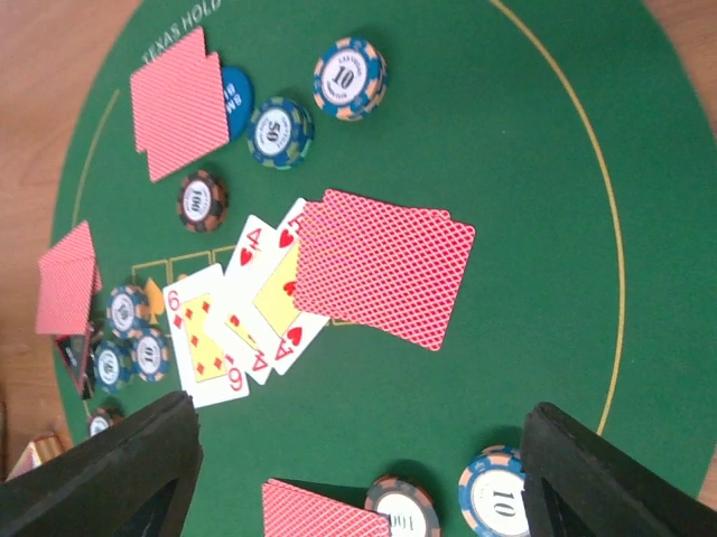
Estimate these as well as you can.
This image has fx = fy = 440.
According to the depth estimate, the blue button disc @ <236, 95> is 278 mm from the camera.
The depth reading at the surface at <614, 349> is 177 mm.
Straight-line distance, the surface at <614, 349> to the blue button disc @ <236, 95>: 252 mm.
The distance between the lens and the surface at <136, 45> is 340 mm.
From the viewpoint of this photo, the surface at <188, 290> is 304 mm away.
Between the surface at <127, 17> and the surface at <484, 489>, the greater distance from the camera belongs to the surface at <127, 17>.
